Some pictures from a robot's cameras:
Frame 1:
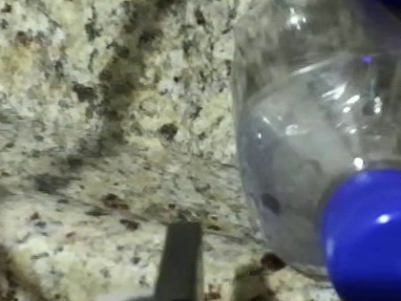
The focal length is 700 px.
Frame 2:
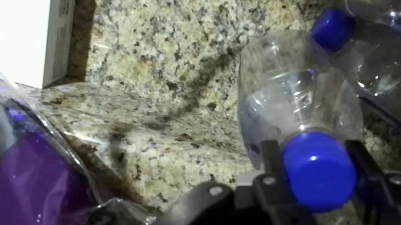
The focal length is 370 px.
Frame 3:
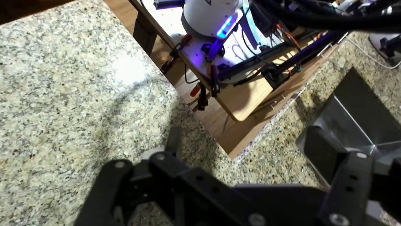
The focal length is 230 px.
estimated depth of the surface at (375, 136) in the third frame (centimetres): 75.4
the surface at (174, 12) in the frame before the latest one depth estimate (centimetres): 32.4
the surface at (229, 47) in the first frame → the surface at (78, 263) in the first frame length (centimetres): 13.3
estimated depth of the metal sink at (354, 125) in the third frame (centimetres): 74.7
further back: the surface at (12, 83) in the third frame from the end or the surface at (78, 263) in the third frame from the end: surface at (12, 83) in the third frame from the end
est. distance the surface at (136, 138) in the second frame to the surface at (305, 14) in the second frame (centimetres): 18.0
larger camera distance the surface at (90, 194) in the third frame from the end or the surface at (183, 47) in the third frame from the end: surface at (183, 47) in the third frame from the end
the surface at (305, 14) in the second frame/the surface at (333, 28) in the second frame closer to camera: surface at (333, 28) in the second frame
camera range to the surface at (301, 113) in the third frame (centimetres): 64.3
